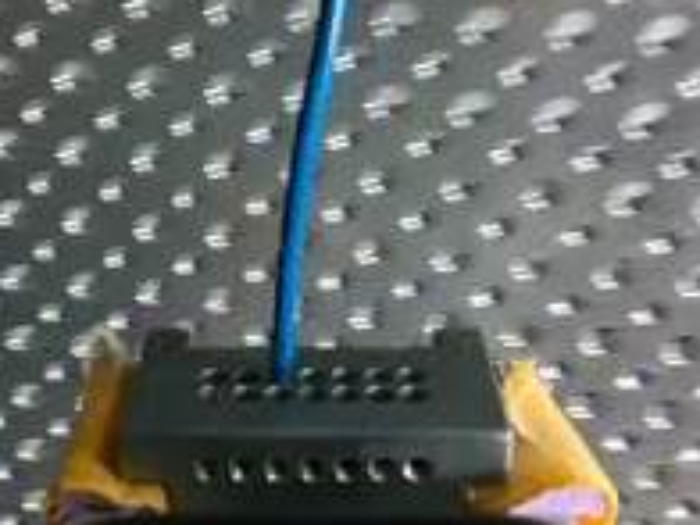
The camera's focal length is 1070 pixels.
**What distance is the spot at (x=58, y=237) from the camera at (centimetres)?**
About 29.0 centimetres.

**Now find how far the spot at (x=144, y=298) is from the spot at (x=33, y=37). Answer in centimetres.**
About 7.6 centimetres.

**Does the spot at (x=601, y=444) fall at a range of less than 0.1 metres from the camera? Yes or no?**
No.

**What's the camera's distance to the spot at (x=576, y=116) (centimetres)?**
About 25.5 centimetres.

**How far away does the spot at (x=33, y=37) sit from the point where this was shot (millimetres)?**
About 266 millimetres.

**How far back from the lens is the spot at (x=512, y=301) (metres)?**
About 0.280 metres.

